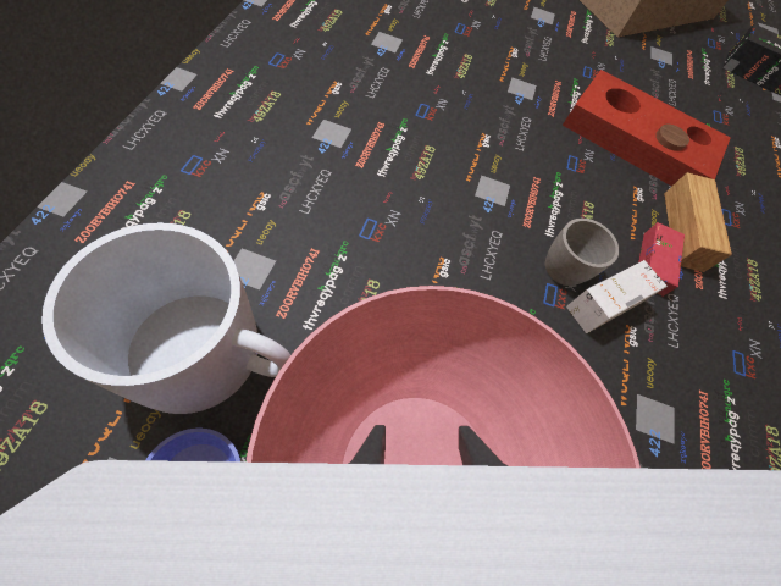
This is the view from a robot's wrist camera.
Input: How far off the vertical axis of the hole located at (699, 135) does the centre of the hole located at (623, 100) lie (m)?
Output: 0.09
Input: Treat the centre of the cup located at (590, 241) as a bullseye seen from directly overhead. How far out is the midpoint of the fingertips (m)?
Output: 0.23
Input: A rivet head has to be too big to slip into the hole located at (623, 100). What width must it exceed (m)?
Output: 0.04
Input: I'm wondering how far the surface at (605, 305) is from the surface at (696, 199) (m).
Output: 0.17
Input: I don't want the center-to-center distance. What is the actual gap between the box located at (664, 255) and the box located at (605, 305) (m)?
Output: 0.01
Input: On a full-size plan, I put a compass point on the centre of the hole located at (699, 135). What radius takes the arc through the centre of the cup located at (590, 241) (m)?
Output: 0.23
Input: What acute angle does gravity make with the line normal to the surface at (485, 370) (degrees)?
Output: 58
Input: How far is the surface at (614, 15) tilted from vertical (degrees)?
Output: 0
